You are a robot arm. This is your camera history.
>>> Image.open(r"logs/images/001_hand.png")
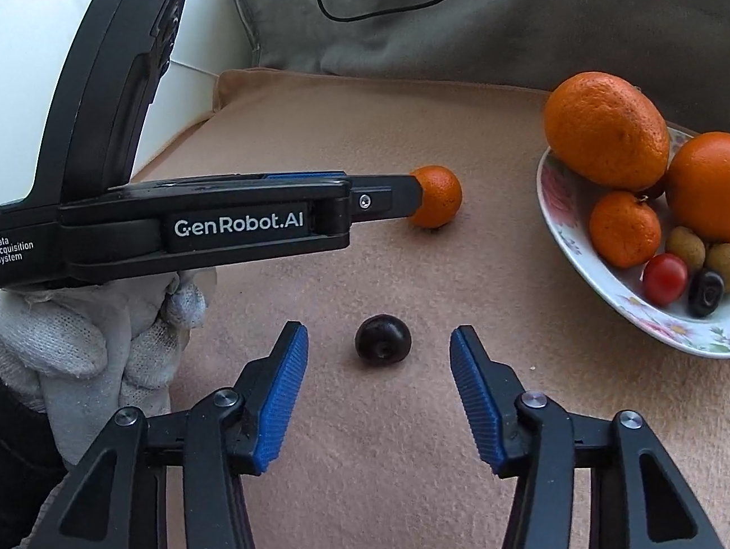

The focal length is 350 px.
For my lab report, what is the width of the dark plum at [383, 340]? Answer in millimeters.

25 millimeters

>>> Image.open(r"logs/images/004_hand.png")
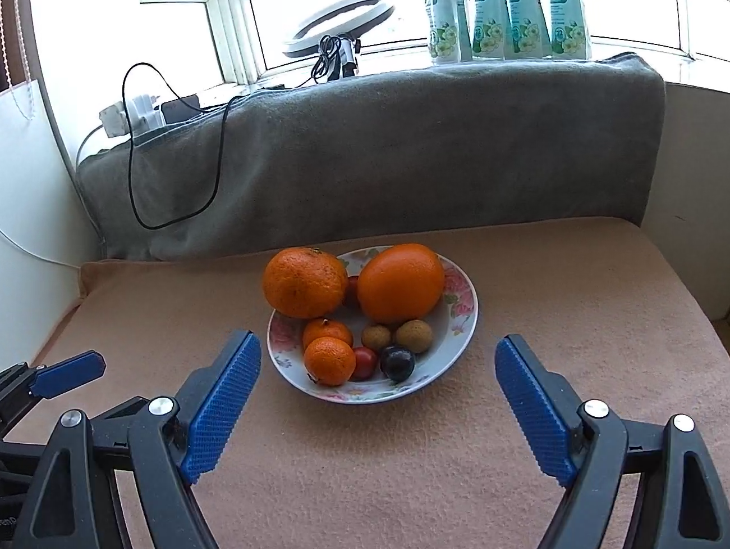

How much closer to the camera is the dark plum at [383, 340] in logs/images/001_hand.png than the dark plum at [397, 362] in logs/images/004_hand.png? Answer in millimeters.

83 millimeters

